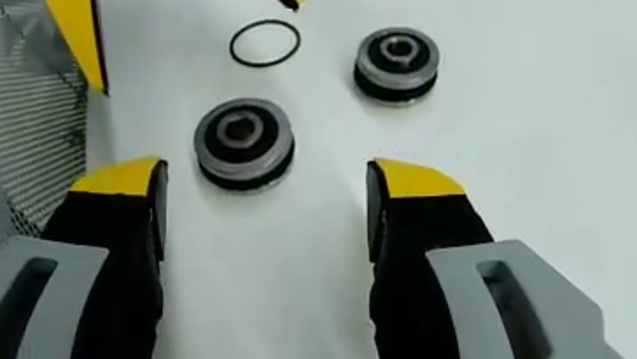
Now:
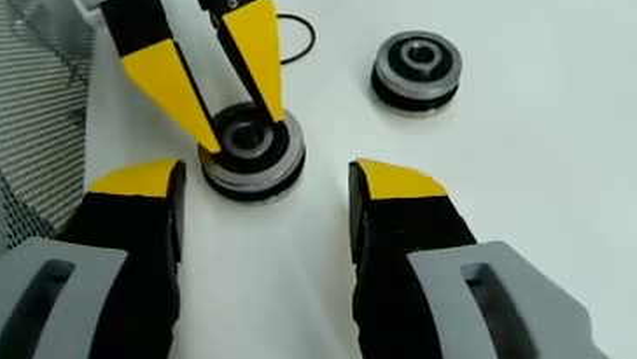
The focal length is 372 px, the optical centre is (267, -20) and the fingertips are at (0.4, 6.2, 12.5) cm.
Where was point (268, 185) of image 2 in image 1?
[258, 174]
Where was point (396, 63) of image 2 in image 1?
[376, 58]
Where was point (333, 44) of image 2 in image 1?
[317, 43]
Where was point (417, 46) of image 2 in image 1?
[395, 41]
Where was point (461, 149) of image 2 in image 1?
[446, 139]
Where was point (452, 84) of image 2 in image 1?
[430, 74]
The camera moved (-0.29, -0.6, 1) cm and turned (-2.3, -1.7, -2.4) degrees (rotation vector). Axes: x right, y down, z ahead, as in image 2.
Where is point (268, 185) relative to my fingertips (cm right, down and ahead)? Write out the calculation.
Same point in image 1: (258, 174)
Lens distortion: too large to triangulate
Depth by eye ≈ 11.9 cm
Right of the camera ≈ 0.0 cm
Down from the camera ≈ 7.4 cm
From the fingertips = (right, down, depth) - fingertips = (0.0, 7.4, 11.9) - (0.4, 6.2, 12.5) = (-0.4, 1.2, -0.6) cm
Between the fingers? maybe
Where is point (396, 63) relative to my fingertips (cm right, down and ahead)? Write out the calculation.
Same point in image 1: (376, 58)
Lens distortion: too large to triangulate
Depth by eye ≈ 15.8 cm
Right of the camera ≈ 5.8 cm
Down from the camera ≈ 3.8 cm
From the fingertips = (right, down, depth) - fingertips = (5.8, 3.8, 15.8) - (0.4, 6.2, 12.5) = (5.4, -2.4, 3.3) cm
Between the fingers? no
